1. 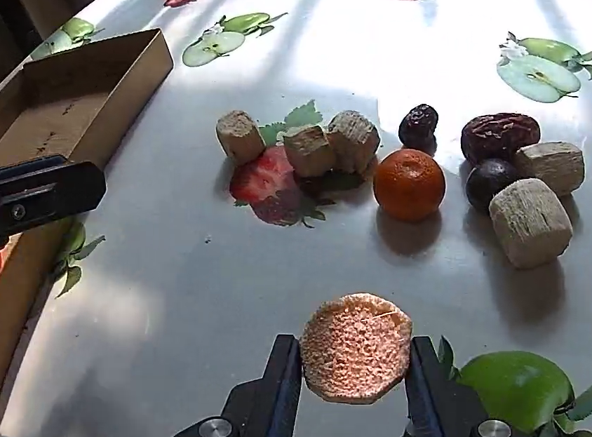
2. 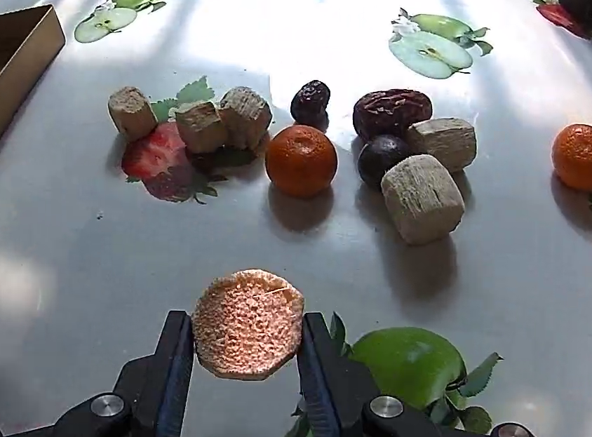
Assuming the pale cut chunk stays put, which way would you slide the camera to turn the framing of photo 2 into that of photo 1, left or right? Left.
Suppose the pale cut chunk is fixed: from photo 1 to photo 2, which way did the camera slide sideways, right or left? Right.
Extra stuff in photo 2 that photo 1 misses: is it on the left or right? Right.
